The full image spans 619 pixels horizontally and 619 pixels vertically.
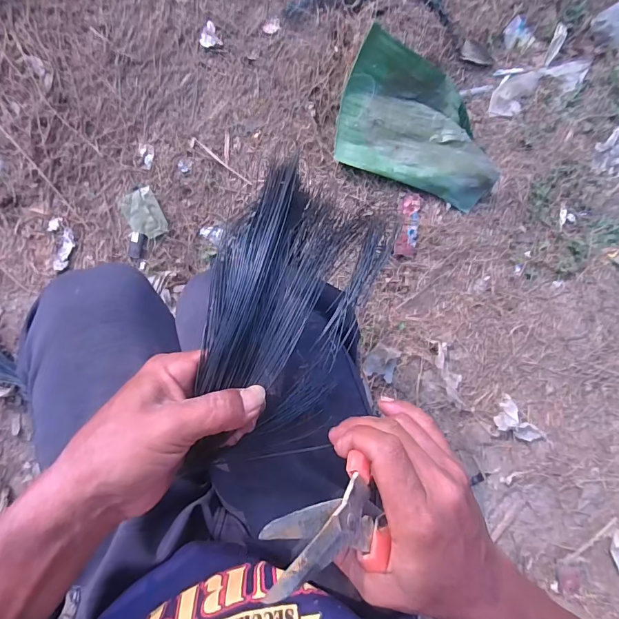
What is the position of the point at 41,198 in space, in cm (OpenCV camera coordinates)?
(-41.6, -17.2, 60.4)

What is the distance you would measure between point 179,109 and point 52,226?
27.2 centimetres

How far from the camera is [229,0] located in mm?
606

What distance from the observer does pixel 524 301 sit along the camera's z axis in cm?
68.7

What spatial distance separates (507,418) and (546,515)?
8.50 inches

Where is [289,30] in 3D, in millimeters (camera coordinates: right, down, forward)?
(-32, -444, 619)

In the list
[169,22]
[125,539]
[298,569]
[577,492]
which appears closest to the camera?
[298,569]

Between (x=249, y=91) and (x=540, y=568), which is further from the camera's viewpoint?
(x=540, y=568)

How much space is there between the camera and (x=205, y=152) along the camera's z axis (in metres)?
0.615

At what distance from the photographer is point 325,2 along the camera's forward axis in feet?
2.039

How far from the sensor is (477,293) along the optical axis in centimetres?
67.7

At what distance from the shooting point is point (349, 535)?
200 millimetres

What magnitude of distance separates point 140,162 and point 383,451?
588mm

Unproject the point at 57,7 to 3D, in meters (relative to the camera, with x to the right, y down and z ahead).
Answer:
(-0.376, -0.451, 0.580)

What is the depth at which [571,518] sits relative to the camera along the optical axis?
0.706 meters

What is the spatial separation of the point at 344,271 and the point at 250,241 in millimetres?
165

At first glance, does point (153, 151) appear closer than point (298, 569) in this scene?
No

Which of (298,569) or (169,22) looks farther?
(169,22)

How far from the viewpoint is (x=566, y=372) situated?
2.273 feet

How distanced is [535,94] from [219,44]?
0.557m

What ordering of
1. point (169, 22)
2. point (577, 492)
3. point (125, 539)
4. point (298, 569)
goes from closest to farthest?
point (298, 569)
point (125, 539)
point (169, 22)
point (577, 492)

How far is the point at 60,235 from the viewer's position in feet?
2.012

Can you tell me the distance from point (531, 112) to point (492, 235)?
0.782ft
